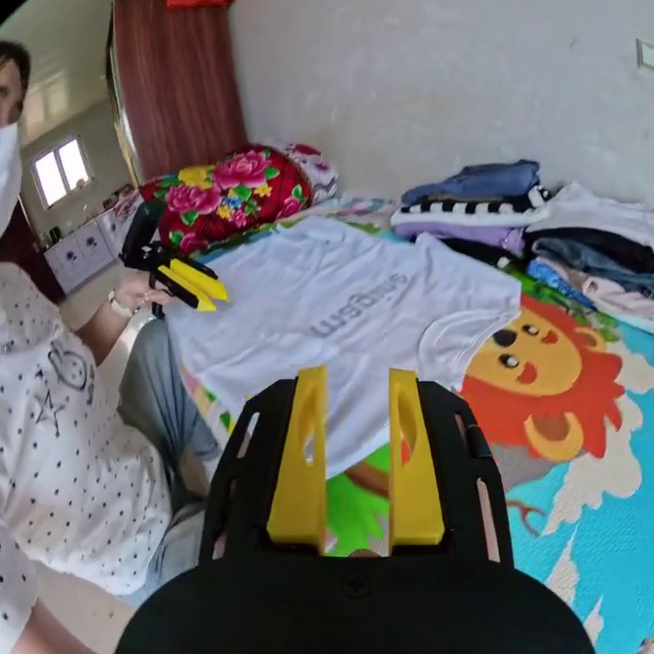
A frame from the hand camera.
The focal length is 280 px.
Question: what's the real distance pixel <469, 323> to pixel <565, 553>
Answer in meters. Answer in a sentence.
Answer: I get 0.314 metres.

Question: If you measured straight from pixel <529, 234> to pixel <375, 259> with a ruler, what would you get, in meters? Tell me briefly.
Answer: ~0.324 metres

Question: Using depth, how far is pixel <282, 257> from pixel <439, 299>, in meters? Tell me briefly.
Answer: About 0.400 metres apart.

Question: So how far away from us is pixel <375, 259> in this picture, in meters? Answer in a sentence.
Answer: It's 0.584 metres away.

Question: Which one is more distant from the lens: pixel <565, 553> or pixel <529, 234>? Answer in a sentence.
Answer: That's pixel <529, 234>.

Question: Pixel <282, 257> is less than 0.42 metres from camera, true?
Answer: no

